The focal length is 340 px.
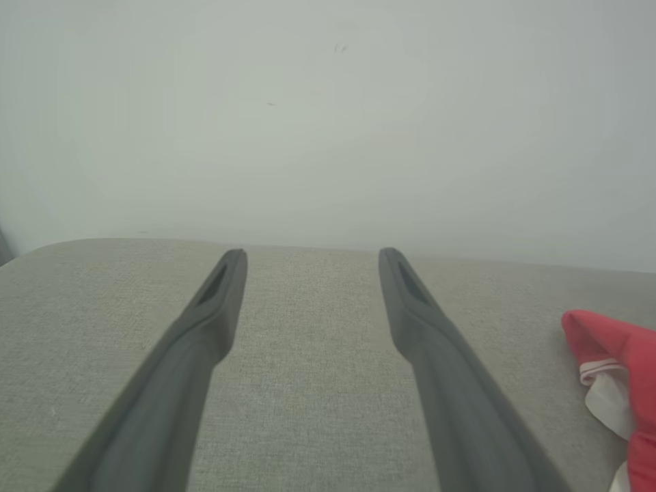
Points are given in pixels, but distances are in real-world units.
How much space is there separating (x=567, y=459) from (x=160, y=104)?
0.657 m

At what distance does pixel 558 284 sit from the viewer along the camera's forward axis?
1.367 ft

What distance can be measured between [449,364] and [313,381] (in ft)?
0.664

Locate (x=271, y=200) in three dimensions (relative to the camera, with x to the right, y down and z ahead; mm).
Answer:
(-106, -85, 619)

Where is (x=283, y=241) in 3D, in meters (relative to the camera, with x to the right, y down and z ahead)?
(-0.089, -0.009, 0.660)

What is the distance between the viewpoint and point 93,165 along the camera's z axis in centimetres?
58.3

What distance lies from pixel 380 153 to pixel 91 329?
481 millimetres

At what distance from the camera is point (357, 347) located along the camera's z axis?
0.942 ft

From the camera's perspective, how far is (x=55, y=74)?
51.0cm

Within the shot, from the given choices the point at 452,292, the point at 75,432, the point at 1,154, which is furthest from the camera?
the point at 1,154

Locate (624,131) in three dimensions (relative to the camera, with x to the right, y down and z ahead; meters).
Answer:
(0.525, -0.203, 0.571)

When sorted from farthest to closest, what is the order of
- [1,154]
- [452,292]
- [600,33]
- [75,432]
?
[1,154] > [600,33] > [452,292] > [75,432]

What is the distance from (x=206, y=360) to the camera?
76 mm

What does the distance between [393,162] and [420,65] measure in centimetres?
15.9

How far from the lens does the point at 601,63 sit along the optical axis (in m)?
0.519

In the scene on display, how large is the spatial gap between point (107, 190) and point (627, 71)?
929mm

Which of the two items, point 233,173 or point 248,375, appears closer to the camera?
point 248,375

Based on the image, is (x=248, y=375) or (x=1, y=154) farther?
(x=1, y=154)

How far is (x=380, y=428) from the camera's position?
225mm

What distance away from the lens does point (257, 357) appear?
10.56 inches

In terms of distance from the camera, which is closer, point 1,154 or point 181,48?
point 181,48

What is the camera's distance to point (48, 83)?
515 mm

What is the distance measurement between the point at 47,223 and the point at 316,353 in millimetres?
669
